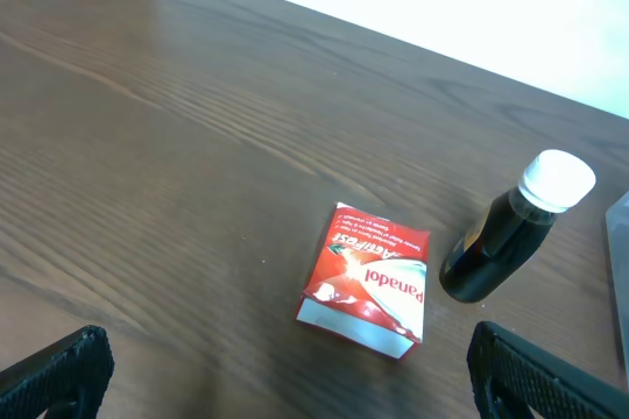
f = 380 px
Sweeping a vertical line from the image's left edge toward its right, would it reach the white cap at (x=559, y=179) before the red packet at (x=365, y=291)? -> no
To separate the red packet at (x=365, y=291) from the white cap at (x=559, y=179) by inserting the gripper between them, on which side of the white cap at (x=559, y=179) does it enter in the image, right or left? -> left
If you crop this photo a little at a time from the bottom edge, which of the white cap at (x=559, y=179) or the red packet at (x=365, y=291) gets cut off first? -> the red packet
